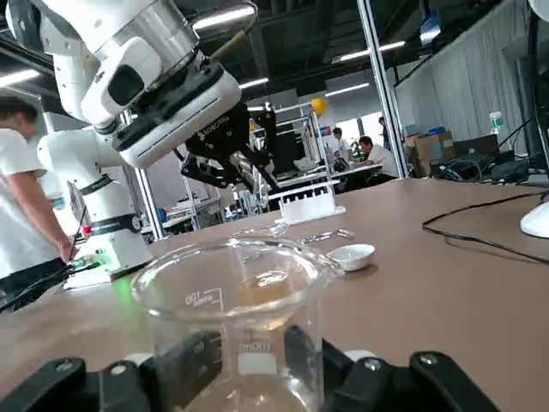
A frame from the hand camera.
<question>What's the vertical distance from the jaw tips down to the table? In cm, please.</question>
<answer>Approx. 9.3cm</answer>
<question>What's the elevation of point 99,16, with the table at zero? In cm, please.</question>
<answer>Approx. 32.6cm</answer>
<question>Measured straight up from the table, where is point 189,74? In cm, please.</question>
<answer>Approx. 26.3cm</answer>
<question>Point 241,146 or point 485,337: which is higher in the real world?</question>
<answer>Point 241,146</answer>
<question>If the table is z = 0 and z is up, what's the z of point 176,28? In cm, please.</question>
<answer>Approx. 30.2cm</answer>
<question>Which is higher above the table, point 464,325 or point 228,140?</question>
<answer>Point 228,140</answer>
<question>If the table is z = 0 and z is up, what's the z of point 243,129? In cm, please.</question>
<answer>Approx. 21.4cm</answer>
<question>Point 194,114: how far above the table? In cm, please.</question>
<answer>Approx. 22.7cm</answer>
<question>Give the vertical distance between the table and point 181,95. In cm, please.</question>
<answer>Approx. 24.5cm</answer>
